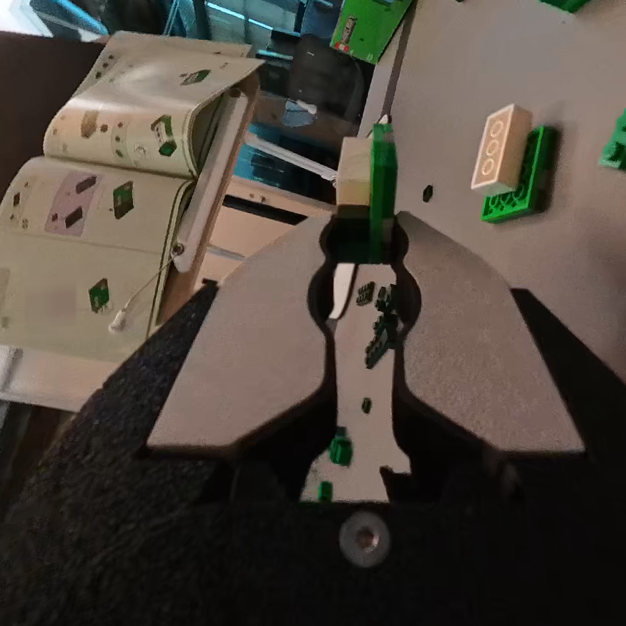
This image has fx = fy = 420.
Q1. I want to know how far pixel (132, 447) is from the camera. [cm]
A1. 7.0 centimetres

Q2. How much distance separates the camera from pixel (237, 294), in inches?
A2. 3.8 inches

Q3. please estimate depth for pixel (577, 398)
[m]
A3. 0.069 metres

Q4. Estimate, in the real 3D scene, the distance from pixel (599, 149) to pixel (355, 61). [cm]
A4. 323.0 centimetres

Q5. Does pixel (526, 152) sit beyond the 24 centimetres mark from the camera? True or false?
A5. False

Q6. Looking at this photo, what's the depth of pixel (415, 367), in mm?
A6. 77 millimetres

